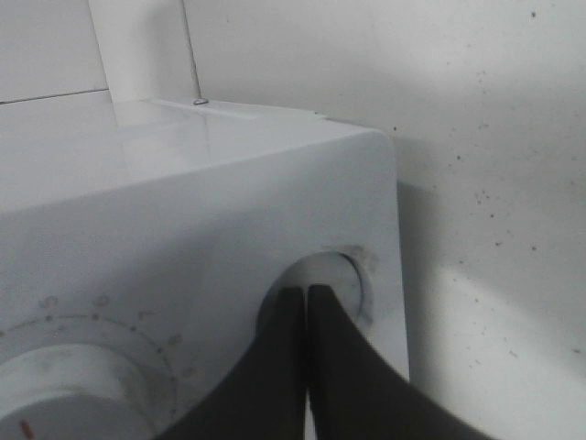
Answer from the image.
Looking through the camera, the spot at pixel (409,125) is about 5.6 in away.
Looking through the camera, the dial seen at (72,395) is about 3.2 in away.
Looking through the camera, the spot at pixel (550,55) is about 3.9 in away.
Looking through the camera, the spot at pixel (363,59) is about 6.2 in away.
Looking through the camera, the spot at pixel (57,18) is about 29.4 in away.
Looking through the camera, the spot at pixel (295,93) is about 8.2 in away.
